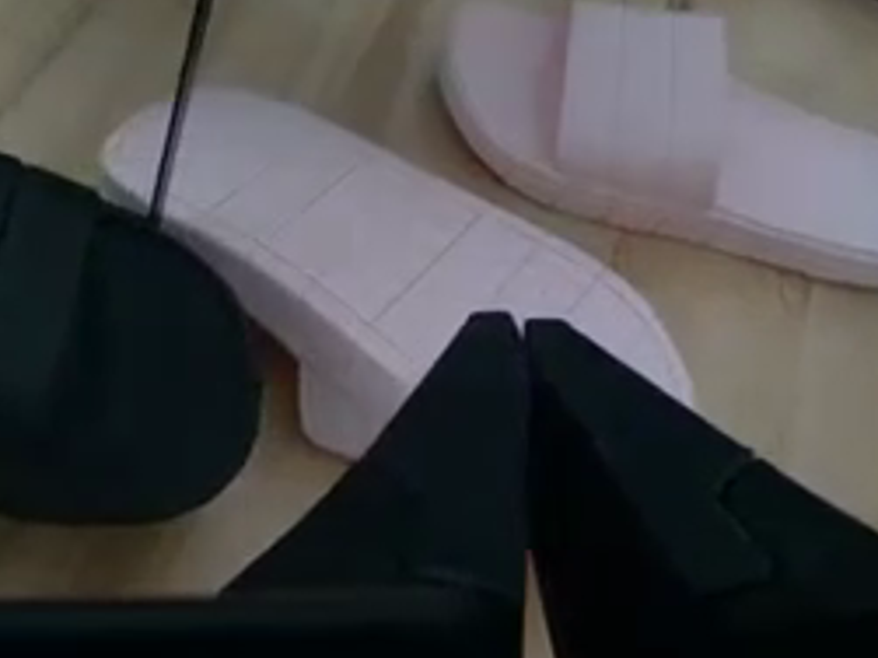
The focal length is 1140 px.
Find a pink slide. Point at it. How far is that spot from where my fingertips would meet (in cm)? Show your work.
Where the fingertips would meet: pixel (525, 380), depth ≈ 11.0 cm
Pink slide: pixel (610, 120), depth ≈ 48.8 cm
Ahead = object depth - fingertip depth = 48.8 - 11.0 = 37.8 cm
Right of the fingertips ≈ 7.2 cm
Down from the fingertips ≈ -4.5 cm
Distance = √(ahead² + right² + down²) = √(37.8² + 7.2² + (-4.5)²) = 38.7 cm
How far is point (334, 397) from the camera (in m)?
0.39
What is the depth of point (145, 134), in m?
0.42
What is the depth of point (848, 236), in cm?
51.3
